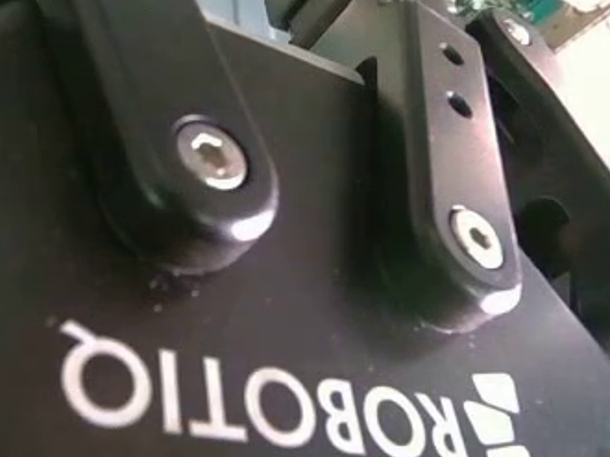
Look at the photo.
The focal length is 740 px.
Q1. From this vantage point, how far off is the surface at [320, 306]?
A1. 9.2 cm.

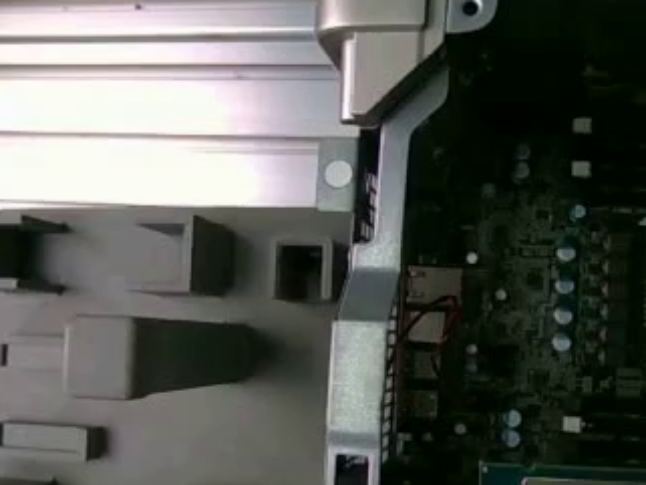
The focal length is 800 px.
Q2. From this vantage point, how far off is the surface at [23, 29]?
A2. 45.2 cm.

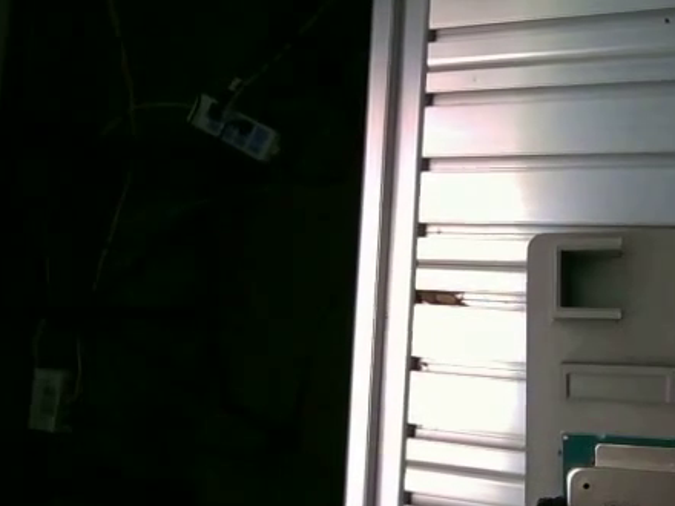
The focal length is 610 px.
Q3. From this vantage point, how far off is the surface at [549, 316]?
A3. 25.3 cm.

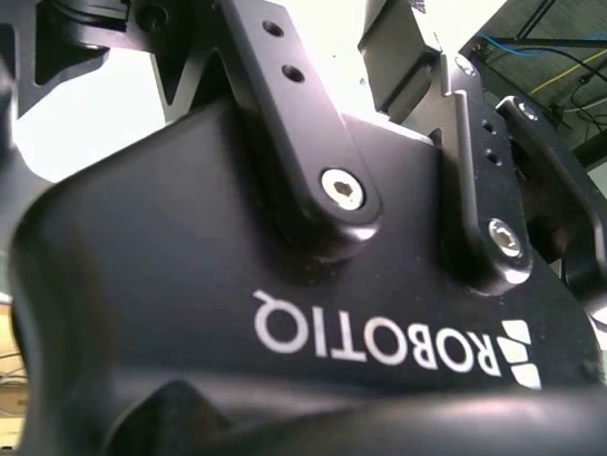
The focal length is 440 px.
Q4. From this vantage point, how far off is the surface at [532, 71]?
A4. 125.7 cm.

